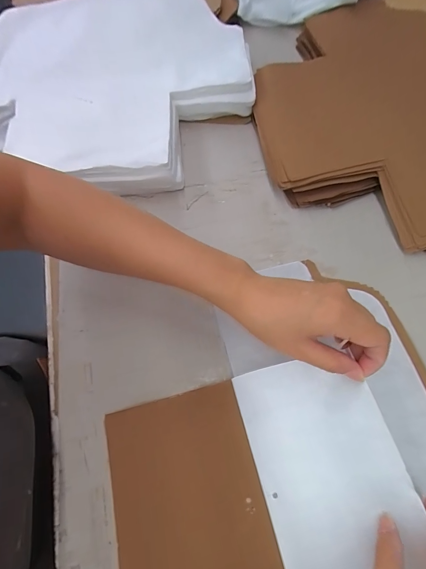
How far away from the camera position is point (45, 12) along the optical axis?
0.483m

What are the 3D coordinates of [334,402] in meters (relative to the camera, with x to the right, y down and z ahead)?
(0.105, 0.101, 0.266)

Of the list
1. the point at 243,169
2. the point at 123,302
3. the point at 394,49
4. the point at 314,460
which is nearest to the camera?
the point at 314,460

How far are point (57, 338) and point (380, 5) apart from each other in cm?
67.8

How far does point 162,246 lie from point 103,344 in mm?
147

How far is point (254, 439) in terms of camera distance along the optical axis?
0.952ft

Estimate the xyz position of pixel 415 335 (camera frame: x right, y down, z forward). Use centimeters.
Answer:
(21.6, 5.4, 32.4)

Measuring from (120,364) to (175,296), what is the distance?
0.094 metres

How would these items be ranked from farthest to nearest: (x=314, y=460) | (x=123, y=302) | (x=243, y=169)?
(x=243, y=169), (x=123, y=302), (x=314, y=460)

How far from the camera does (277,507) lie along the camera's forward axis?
0.266m

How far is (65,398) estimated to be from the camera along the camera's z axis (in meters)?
0.316

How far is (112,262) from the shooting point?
28.4 centimetres

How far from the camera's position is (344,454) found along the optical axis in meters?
0.259

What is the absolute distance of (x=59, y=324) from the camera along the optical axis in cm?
34.9

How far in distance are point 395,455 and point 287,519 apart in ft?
0.346

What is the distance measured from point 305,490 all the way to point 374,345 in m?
0.143

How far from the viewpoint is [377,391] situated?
30.4 cm

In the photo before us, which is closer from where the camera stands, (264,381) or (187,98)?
(264,381)

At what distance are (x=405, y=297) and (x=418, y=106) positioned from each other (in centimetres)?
35.7

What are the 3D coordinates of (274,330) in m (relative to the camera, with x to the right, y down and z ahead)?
(0.048, 0.035, 0.239)

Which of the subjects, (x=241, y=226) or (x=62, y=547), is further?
(x=241, y=226)

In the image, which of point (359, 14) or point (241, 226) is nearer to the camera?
point (241, 226)

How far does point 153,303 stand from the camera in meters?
0.364
